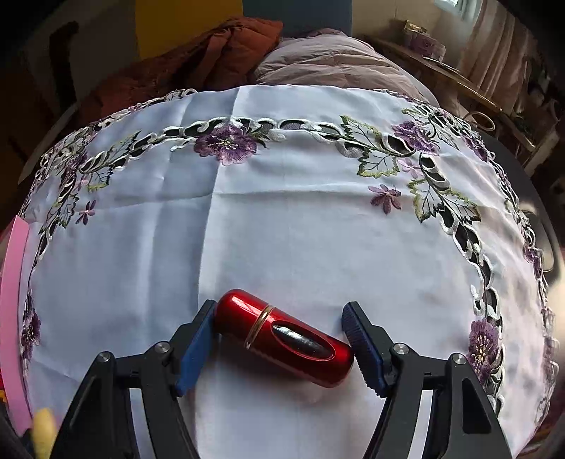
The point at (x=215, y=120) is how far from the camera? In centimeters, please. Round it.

19 cm

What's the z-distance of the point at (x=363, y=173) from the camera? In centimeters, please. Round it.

16 cm

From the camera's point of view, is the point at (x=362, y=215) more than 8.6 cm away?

Yes

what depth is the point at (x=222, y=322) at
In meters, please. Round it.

0.10 m

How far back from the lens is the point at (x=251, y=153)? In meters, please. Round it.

0.17 m

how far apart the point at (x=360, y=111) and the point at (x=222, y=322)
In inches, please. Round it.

10 in

